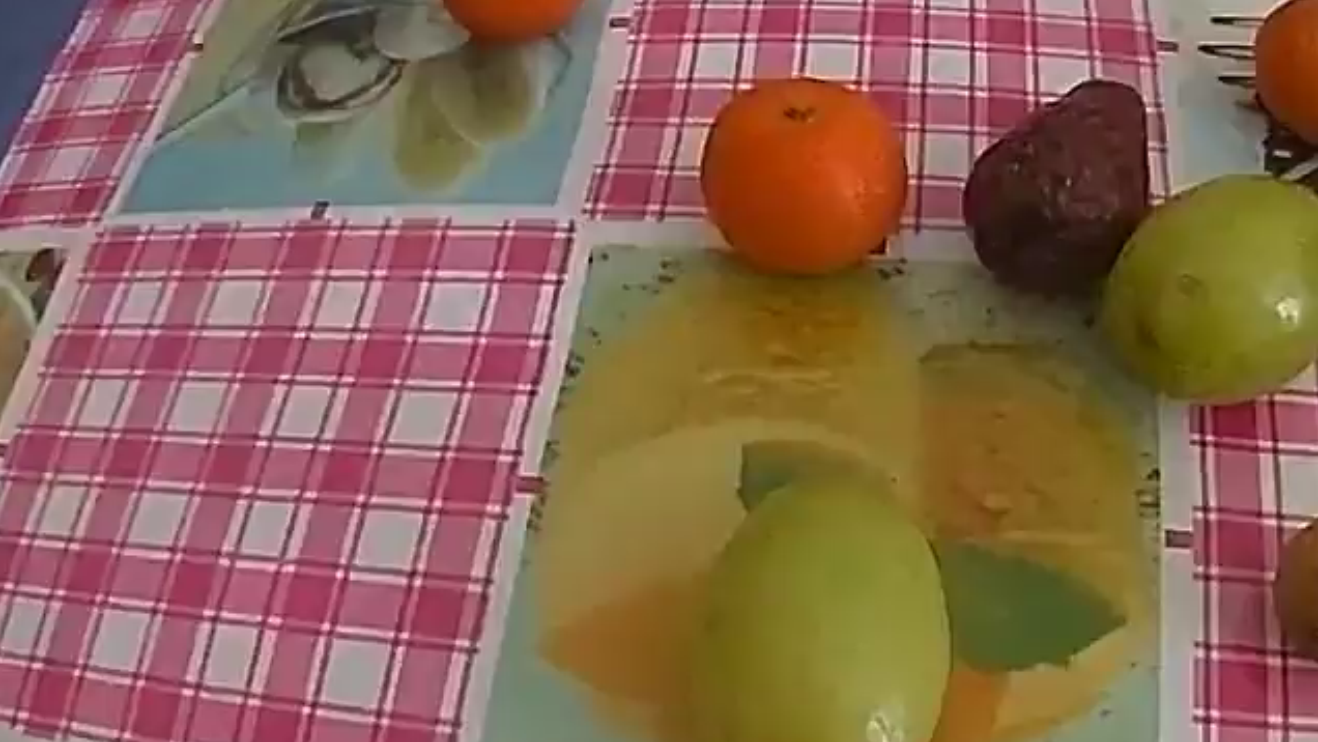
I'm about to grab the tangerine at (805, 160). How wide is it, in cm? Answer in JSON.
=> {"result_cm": 3.8}
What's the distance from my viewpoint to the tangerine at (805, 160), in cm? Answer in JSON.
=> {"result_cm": 21.8}
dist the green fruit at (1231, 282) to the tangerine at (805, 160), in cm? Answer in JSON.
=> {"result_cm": 7.8}
